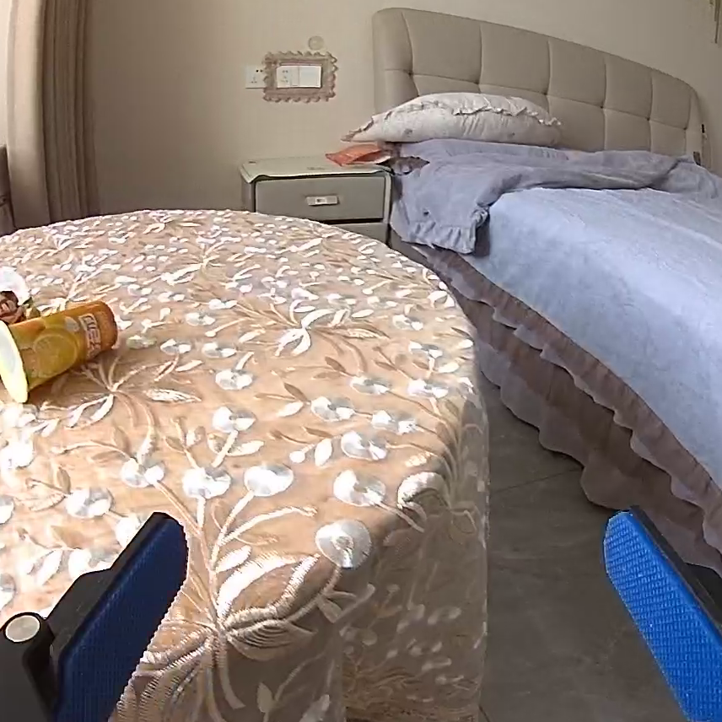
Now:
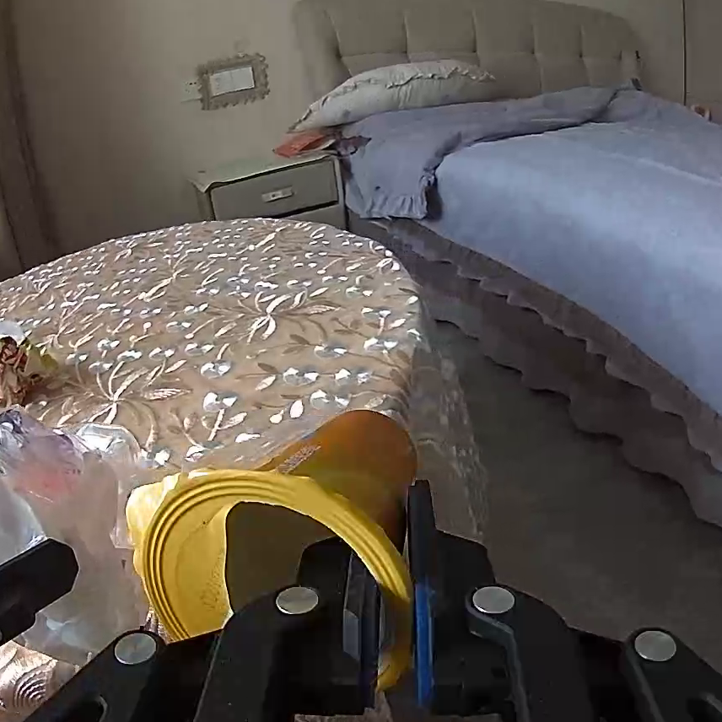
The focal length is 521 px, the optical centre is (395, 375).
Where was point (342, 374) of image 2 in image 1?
[381, 418]
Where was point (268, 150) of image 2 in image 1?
[322, 153]
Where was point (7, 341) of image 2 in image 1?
[7, 295]
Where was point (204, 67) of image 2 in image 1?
[273, 57]
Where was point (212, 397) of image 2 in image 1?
[224, 413]
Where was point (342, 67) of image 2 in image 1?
[412, 84]
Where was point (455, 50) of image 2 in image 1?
[527, 89]
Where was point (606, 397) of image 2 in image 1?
[623, 473]
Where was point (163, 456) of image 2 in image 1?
[155, 474]
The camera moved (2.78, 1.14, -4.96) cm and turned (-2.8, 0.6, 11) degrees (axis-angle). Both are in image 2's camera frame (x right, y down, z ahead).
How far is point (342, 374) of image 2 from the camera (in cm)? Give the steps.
Match in image 1: (381, 418)
Lens distortion: small
Corrected for the turn = (381, 418) rotated by (2.8, -0.6, -11) degrees = (382, 395)
Shift in x = 382 - 342 = 40 px
Pixels from centre = 382 - 395 = -13 px
Depth = (focal length * move right - pixels from centre * move ahead) / shift = (521 * 2.78 - (-13) * (-4.96)) / 40 = (1448.38 - 64.48) / 40 = 1383.9 / 40 = 34.6 cm
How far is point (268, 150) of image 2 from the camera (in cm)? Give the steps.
Match in image 1: (322, 153)
Lens distortion: too large to triangulate
Depth by eye: about 186.6 cm
